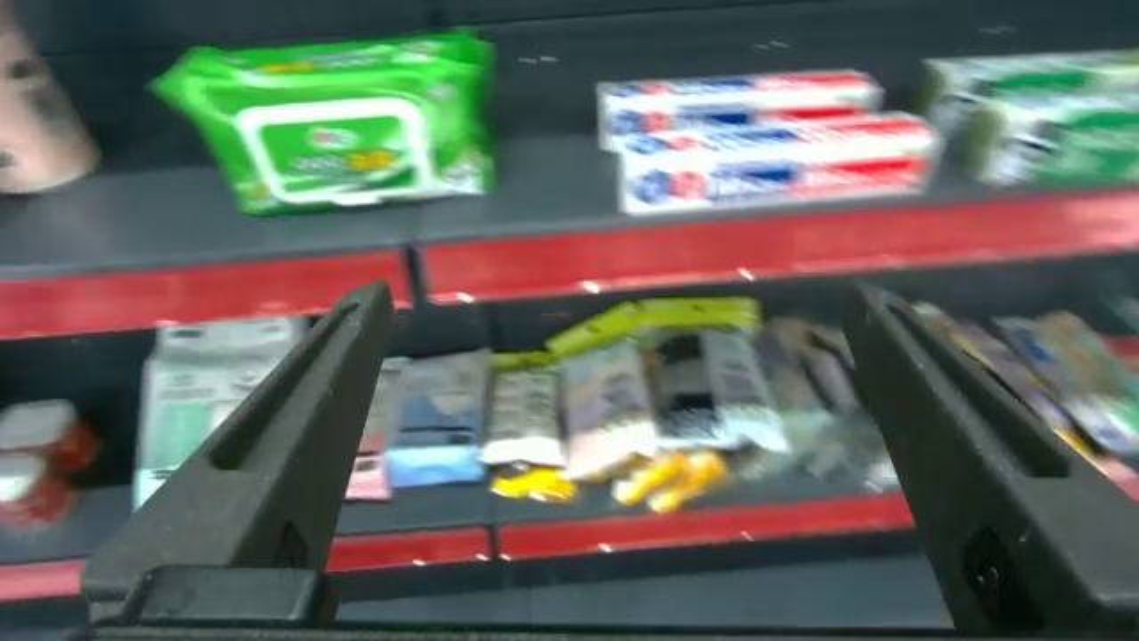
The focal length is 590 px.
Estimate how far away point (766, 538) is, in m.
0.682
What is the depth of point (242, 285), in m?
0.414
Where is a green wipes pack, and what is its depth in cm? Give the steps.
Pixel: (342, 123)
Endpoints: (203, 133), (480, 116)
Apparent size = sqrt((480 - 203)^2 + (133 - 116)^2) = 278 px
Physical size: about 18.4 cm
Distance from the camera = focal length * physical size / apparent size = 590 * 18.4 / 278 = 39.1 cm
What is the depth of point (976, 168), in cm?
41.4
